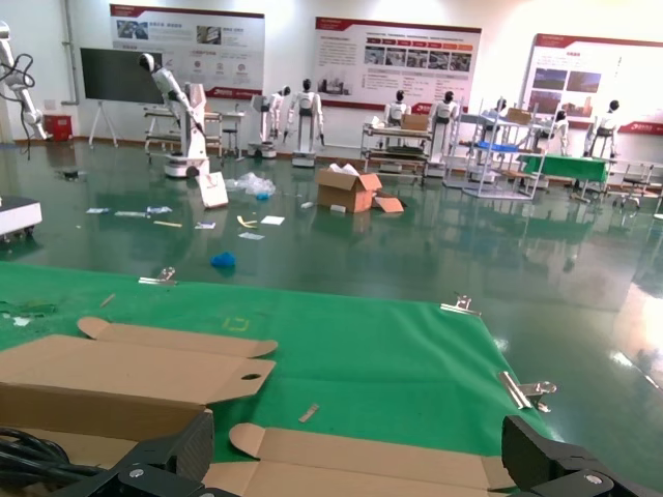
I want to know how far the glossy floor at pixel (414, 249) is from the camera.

The glossy floor at pixel (414, 249) lies at roughly 11.6 ft from the camera.

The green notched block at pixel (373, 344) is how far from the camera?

I can't answer that: there isn't a green notched block in the photo.

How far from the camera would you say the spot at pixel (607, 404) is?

The distance from the camera to the spot at pixel (607, 404) is 5.7 ft.

